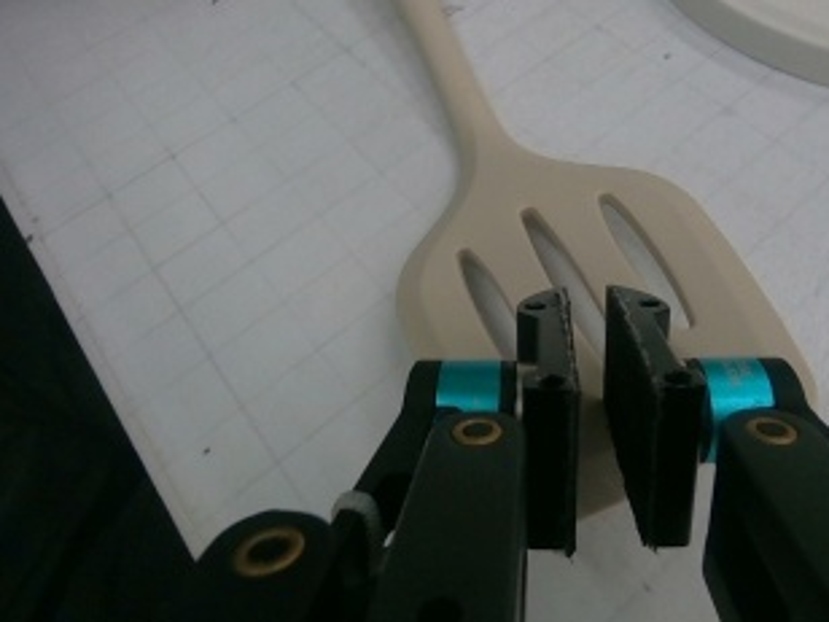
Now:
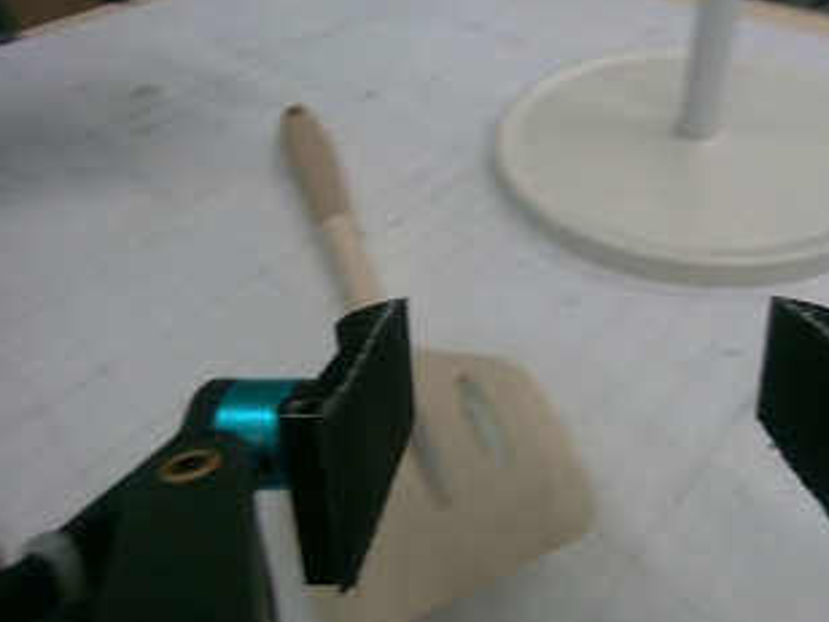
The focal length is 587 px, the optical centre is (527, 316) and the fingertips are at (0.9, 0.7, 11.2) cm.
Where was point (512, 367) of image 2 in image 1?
[672, 189]
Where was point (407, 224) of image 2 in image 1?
out of view
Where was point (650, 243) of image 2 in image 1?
out of view
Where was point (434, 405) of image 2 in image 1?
[575, 232]
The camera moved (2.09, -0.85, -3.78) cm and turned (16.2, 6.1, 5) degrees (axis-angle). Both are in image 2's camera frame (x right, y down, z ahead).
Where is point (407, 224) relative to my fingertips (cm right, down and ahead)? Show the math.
Match in image 1: out of view, so can't triangulate
Estimated depth ≈ 27.8 cm
Right of the camera = (x − centre x) × depth / focal length = (407 − 527) × 27.8 / 587 = -5.7 cm
Down from the camera = (y − centre y) × depth / focal length = (224 − 316) × 27.8 / 587 = -4.4 cm
Offset = (right, down, depth) − fingertips = (-5.7, -4.4, 27.8) − (0.9, 0.7, 11.2) = (-6.6, -5.1, 16.6) cm
Between the fingers? no
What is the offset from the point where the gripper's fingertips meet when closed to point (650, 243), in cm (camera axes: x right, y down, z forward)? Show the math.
Match in image 1: out of view, so can't triangulate
Estimated depth ≈ 24.5 cm
Right of the camera = (x − centre x) × depth / focal length = (650 − 527) × 24.5 / 587 = 5.1 cm
Down from the camera = (y − centre y) × depth / focal length = (243 − 316) × 24.5 / 587 = -3.0 cm
Offset = (right, down, depth) − fingertips = (5.1, -3.0, 24.5) − (0.9, 0.7, 11.2) = (4.2, -3.7, 13.3) cm
Between the fingers? no
